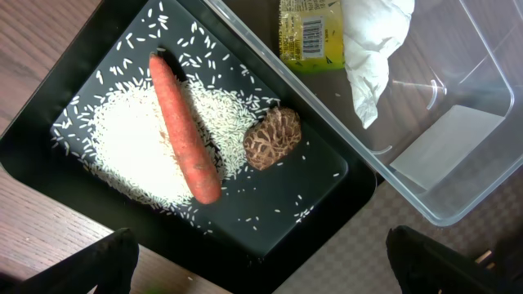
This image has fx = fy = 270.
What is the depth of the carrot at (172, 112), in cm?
22.7
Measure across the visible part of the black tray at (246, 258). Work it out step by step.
Real size ≈ 27.4 cm
Edges: (63, 56), (318, 246)
Size in the image = sqrt((318 - 63)^2 + (246 - 56)^2) = 318 px
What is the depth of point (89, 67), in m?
0.208
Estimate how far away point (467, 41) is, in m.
0.266
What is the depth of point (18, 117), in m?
0.175
